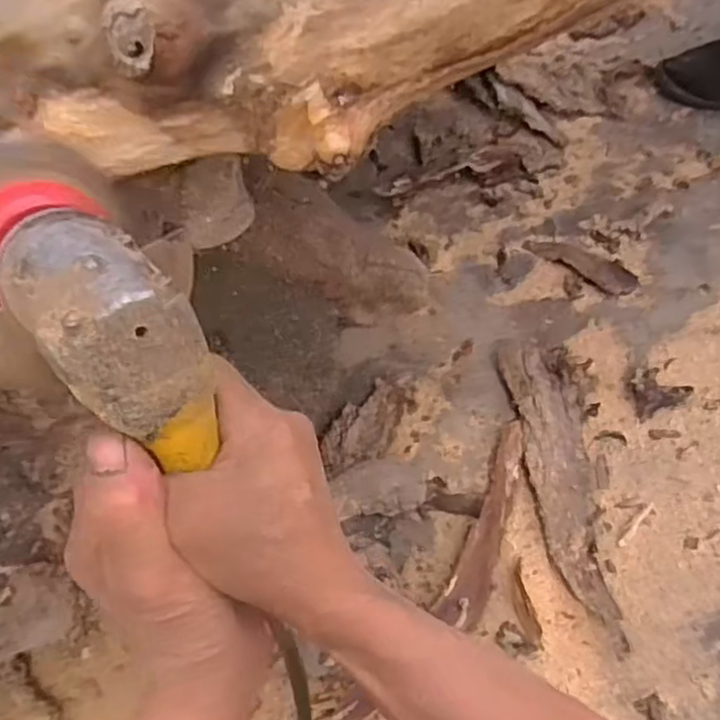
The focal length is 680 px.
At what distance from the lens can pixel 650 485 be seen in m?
0.72

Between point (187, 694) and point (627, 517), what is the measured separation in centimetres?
56.1

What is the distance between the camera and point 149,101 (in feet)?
1.03

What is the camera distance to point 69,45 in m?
0.32

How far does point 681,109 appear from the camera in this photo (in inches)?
40.19

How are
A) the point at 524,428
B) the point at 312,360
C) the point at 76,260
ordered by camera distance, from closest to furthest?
1. the point at 76,260
2. the point at 524,428
3. the point at 312,360

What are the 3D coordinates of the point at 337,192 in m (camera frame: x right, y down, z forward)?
(-0.017, -0.224, 1.046)

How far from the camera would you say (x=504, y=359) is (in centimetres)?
81.6

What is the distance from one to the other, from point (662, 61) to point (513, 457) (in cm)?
68.1

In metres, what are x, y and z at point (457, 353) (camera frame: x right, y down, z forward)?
(0.132, 0.000, 0.866)

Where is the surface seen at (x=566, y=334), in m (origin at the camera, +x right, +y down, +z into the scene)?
(0.272, -0.026, 0.855)

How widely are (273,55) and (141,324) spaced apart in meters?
0.12

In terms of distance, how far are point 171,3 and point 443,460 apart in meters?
0.59

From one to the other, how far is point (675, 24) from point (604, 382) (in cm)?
66.8

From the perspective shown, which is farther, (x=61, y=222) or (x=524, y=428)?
(x=524, y=428)

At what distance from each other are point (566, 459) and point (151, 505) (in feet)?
1.87

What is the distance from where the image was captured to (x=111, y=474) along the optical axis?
0.952 feet

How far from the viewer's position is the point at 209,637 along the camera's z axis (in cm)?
30.4

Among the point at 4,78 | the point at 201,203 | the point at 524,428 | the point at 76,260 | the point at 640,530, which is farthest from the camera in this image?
the point at 524,428

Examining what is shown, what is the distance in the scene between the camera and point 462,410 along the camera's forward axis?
0.83 metres

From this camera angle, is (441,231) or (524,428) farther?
(441,231)

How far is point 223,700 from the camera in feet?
1.01

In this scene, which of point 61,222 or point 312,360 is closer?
point 61,222
